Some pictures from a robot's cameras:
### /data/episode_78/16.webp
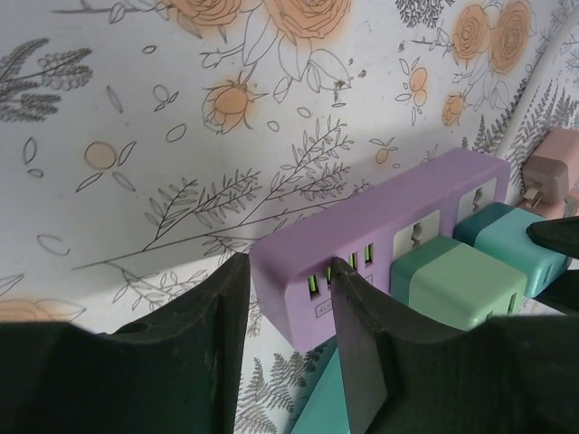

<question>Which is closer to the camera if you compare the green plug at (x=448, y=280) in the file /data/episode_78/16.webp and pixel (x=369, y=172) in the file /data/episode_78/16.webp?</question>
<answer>the green plug at (x=448, y=280) in the file /data/episode_78/16.webp</answer>
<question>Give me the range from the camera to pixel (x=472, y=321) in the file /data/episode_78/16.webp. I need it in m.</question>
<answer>0.142 m</answer>
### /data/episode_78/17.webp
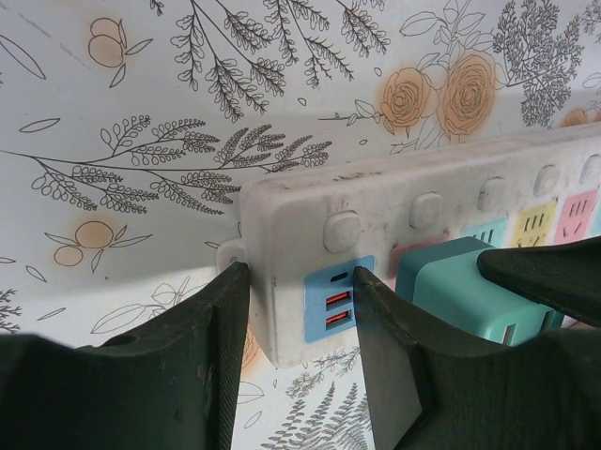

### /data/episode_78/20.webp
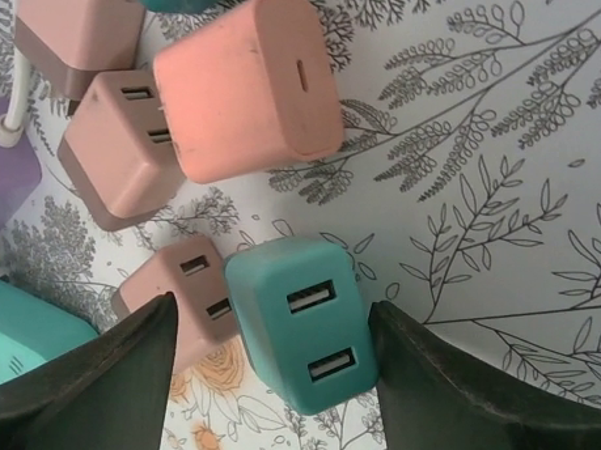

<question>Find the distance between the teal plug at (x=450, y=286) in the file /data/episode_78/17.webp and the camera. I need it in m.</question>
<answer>0.126 m</answer>
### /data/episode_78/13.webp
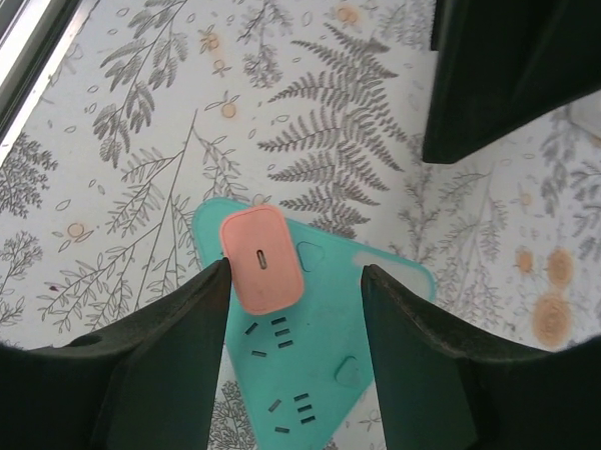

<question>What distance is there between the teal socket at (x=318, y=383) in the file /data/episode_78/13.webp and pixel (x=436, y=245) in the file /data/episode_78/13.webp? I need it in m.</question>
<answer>0.133 m</answer>
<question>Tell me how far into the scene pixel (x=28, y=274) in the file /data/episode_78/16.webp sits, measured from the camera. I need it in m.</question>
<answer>0.116 m</answer>
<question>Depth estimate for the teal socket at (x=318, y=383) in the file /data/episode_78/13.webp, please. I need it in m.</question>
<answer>0.202 m</answer>
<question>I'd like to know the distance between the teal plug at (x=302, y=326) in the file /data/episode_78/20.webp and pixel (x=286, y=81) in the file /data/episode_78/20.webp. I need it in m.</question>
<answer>0.061 m</answer>
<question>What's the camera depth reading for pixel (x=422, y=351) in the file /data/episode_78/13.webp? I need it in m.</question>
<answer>0.075 m</answer>
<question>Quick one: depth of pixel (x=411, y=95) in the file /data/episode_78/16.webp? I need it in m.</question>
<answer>0.182 m</answer>
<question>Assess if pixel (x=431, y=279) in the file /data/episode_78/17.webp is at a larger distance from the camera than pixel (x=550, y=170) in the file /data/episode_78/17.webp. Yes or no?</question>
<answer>no</answer>
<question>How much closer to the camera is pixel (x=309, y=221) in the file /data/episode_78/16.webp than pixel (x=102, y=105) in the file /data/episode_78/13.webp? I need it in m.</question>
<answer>0.043 m</answer>
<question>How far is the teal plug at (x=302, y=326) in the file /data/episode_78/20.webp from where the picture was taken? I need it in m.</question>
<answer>0.131 m</answer>
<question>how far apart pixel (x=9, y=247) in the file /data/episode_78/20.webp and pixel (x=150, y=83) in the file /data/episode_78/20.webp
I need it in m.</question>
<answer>0.197 m</answer>
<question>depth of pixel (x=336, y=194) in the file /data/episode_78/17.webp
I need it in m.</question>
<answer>0.133 m</answer>
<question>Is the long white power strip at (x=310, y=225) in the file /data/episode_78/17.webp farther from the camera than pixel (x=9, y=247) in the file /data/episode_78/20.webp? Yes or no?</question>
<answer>no</answer>
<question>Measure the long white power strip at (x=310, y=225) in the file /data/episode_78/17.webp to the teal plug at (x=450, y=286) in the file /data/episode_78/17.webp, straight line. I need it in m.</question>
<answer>0.053 m</answer>
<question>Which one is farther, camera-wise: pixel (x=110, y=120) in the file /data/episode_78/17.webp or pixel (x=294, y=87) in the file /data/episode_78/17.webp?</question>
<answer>pixel (x=294, y=87) in the file /data/episode_78/17.webp</answer>
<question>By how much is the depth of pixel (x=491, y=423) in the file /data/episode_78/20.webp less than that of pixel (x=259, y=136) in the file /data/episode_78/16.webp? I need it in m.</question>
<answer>0.080 m</answer>
